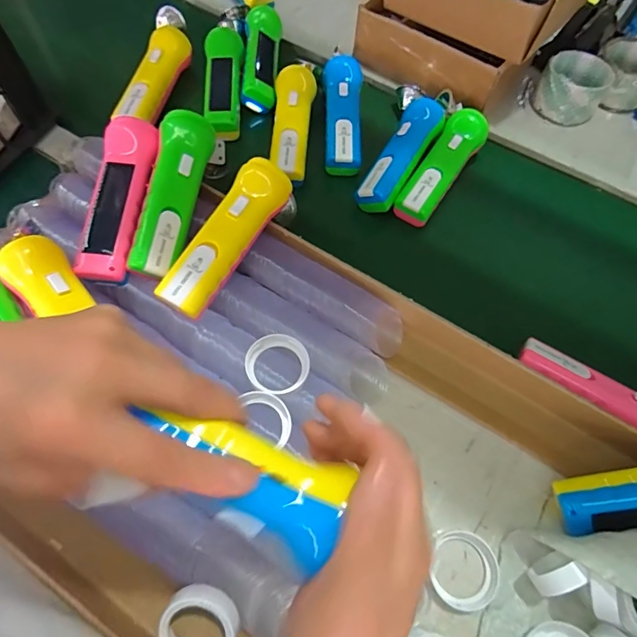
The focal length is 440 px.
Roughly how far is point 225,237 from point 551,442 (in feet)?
1.13

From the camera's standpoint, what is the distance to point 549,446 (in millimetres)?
392

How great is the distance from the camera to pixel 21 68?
0.50 metres

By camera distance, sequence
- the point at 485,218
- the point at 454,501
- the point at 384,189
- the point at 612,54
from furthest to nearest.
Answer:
the point at 612,54 → the point at 485,218 → the point at 384,189 → the point at 454,501

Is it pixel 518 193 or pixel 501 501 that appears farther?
pixel 518 193

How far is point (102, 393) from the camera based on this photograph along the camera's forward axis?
6.63 inches

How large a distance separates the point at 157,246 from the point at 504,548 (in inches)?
15.18

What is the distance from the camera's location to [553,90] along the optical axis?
1.856 feet

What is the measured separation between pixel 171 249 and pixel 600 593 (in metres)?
0.42

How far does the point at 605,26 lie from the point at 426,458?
2.156 feet

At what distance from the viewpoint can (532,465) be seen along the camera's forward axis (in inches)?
15.13

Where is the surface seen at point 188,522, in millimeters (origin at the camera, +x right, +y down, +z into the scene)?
(-99, 155, 331)

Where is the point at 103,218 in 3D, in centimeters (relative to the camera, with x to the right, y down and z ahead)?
(-19.6, -9.2, 39.9)

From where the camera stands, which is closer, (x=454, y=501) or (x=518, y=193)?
(x=454, y=501)

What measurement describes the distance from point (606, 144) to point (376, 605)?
648 millimetres

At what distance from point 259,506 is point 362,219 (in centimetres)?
42.2

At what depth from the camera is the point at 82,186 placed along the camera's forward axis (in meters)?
0.46

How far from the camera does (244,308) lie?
411mm

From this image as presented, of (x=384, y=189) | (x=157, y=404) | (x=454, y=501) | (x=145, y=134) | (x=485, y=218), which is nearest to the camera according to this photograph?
(x=157, y=404)

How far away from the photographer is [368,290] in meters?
0.41

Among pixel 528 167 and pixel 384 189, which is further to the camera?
pixel 528 167

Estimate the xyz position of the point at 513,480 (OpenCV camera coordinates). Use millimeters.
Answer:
(169, 140, 377)

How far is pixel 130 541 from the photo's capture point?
1.054 feet
